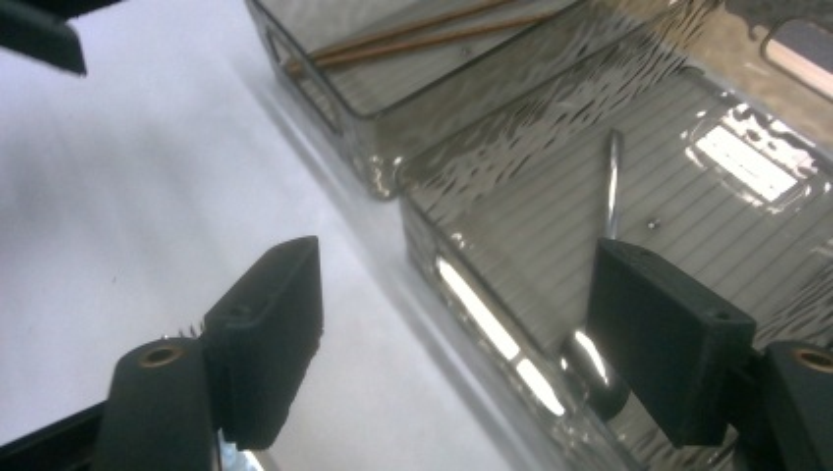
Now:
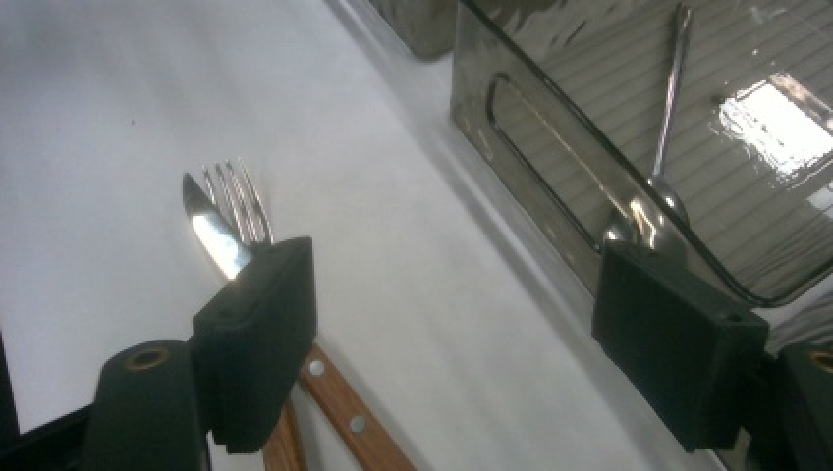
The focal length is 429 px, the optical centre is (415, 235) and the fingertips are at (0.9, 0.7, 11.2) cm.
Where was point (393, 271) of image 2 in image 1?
[360, 420]
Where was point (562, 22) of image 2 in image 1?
[508, 161]
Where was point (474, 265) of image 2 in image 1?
[435, 407]
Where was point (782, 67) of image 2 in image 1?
[707, 187]
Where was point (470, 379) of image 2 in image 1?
out of view
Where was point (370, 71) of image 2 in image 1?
[333, 214]
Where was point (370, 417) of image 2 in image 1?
out of view
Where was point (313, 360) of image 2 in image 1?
out of view
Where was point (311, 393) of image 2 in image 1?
out of view
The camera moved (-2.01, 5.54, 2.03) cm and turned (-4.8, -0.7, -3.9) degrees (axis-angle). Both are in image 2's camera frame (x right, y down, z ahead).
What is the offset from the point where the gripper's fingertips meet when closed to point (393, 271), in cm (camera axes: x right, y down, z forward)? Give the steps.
Match in image 1: (360, 420)
Lens distortion: small
Corrected for the turn = (360, 420) rotated by (4.8, 0.7, 3.9) degrees = (356, 375)
Parallax in y = 375 - 271 = 104 px
Pixels from centre = 375 - 235 = 140 px
Depth = (focal length * move down - pixels from centre * move ahead) / parallax = (429 * 5.54 - 140 * 2.03) / 104 = (2376.66 - 284.2) / 104 = 2092.46 / 104 = 20.1 cm
Right of the camera = (x - centre x) * depth / focal length = (393 - 415) * 20.1 / 429 = -1.0 cm
Down from the camera = (y - centre y) * depth / focal length = (271 - 235) * 20.1 / 429 = 1.7 cm
Offset = (right, down, depth) - fingertips = (-1.0, 1.7, 20.1) - (0.9, 0.7, 11.2) = (-1.9, 1.0, 8.9) cm
Would the fingertips close on that exact spot? no
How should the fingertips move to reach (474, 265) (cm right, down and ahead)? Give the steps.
Match in image 1: (435, 407)
Lens distortion: small
Corrected for the turn = (435, 407) rotated by (4.8, 0.7, 3.9) degrees = (429, 368)
Parallax in y = 368 - 265 = 103 px
Pixels from centre = 368 - 235 = 133 px
Depth = (focal length * move down - pixels from centre * move ahead) / parallax = (429 * 5.54 - 133 * 2.03) / 103 = (2376.66 - 269.99) / 103 = 2106.67 / 103 = 20.5 cm
Right of the camera = (x - centre x) * depth / focal length = (474 - 415) * 20.5 / 429 = 2.8 cm
Down from the camera = (y - centre y) * depth / focal length = (265 - 235) * 20.5 / 429 = 1.4 cm
Offset = (right, down, depth) - fingertips = (2.8, 1.4, 20.5) - (0.9, 0.7, 11.2) = (1.9, 0.7, 9.3) cm
Would the fingertips close on that exact spot? no
